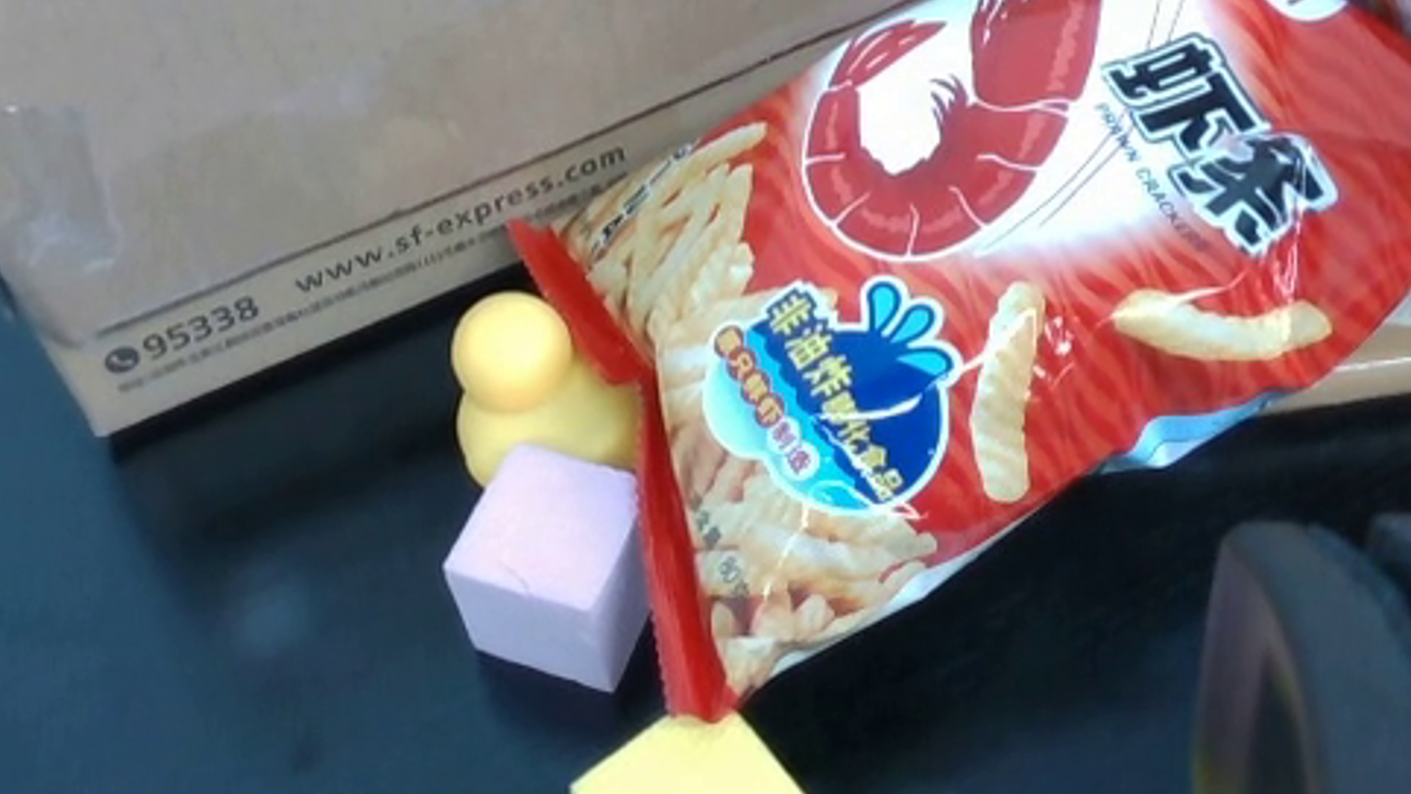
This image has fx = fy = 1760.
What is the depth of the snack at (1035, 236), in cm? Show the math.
True size: about 18.7 cm
Opposite edges: (646, 453), (1399, 35)
Size in the image = sqrt((1399 - 646)^2 + (453 - 35)^2) = 861 px
Distance from the camera = focal length * true size / size in the image = 1760 * 18.7 / 861 = 38.2 cm
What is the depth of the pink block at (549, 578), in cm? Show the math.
True size: about 4.7 cm
Opposite edges: (523, 662), (586, 464)
Size in the image = sqrt((586 - 523)^2 + (662 - 464)^2) = 208 px
Distance from the camera = focal length * true size / size in the image = 1760 * 4.7 / 208 = 39.8 cm
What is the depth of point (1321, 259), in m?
0.363
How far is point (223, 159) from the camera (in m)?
0.423
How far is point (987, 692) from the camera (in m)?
0.392
